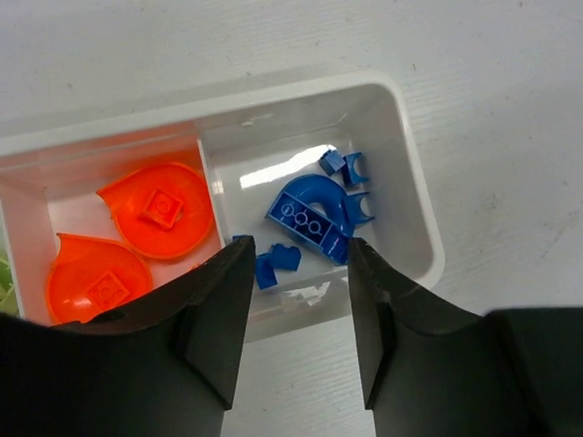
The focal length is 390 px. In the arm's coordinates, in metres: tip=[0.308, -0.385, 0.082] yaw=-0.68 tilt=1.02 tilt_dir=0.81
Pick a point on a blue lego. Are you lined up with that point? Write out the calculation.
Blue lego: pixel (326, 232)
Going straight down, the gripper lands at: (295, 247)
Gap right in the picture ≈ 0.015 m
Gap up in the picture ≈ 0.007 m
Picture right, in the arm's axes = (cos(yaw), sin(yaw)) = (cos(-0.68), sin(-0.68)) = (0.778, -0.629)
Picture up, in the arm's axes = (-sin(yaw), cos(yaw)) = (0.629, 0.778)
Move = gap right · picture right + gap up · picture up = 0.015 · (0.778, -0.629) + 0.007 · (0.629, 0.778) = (0.016, -0.004) m
Goal = tip + move = (0.308, -0.385) + (0.016, -0.004) = (0.324, -0.389) m
Distance to move = √(0.016² + (-0.004)²) = 0.016 m
Lined up (within 0.02 m)? 0.016 < 0.02, so yes
